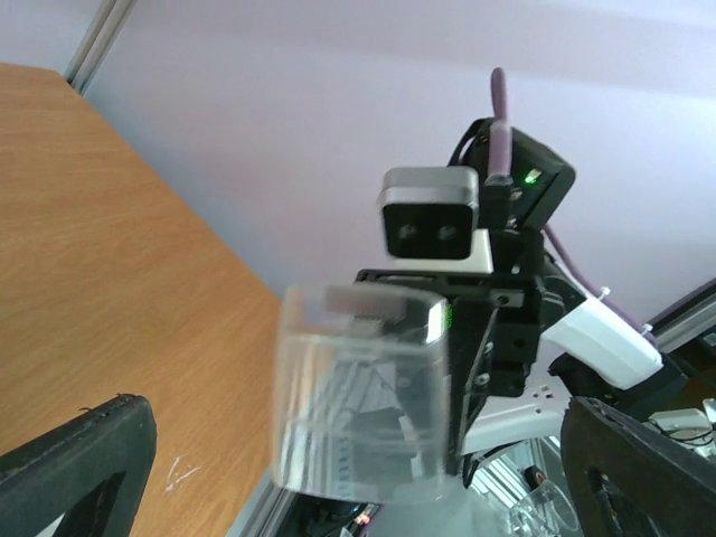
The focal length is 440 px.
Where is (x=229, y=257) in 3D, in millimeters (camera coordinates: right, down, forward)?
(-216, -13, 758)

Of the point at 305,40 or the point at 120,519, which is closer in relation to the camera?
the point at 120,519

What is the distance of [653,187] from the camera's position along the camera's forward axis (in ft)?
2.101

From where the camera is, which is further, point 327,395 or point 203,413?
point 203,413

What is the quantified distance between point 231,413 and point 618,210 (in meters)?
0.625

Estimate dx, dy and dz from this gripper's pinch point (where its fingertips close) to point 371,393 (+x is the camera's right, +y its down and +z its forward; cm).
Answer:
(0.3, -0.4, 0.7)

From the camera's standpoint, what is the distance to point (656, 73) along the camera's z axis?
0.602m

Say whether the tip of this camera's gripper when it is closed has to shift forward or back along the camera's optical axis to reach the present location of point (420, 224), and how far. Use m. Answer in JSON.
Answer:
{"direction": "forward", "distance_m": 0.101}

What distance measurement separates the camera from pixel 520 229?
0.305 metres

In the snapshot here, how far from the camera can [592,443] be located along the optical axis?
0.266 ft

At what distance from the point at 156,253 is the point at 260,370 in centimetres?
22.8

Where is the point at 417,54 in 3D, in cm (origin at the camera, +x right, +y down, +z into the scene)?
(9.6, -32.0, 66.0)

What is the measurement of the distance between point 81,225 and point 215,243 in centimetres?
22.2

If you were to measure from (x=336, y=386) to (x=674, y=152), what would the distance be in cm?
72.3

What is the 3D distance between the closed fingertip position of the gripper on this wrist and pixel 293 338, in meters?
0.023

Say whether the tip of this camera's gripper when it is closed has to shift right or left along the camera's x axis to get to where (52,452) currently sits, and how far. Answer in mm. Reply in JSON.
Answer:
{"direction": "left", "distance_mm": 48}

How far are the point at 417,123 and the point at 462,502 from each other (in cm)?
64.2

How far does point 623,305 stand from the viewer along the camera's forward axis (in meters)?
0.698

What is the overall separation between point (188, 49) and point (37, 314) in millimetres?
507

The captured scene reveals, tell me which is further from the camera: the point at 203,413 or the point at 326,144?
the point at 326,144

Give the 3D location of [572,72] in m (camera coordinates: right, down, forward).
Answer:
(0.313, -0.278, 0.624)

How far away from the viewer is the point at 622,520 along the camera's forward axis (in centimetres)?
7.9

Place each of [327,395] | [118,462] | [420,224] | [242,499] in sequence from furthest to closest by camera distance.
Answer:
[242,499] > [420,224] > [327,395] > [118,462]

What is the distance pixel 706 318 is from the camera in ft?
2.133

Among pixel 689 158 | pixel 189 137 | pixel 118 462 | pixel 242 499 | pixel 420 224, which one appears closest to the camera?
pixel 118 462

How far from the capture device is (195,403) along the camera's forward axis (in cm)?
51.4

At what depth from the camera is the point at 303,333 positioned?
9.8 centimetres
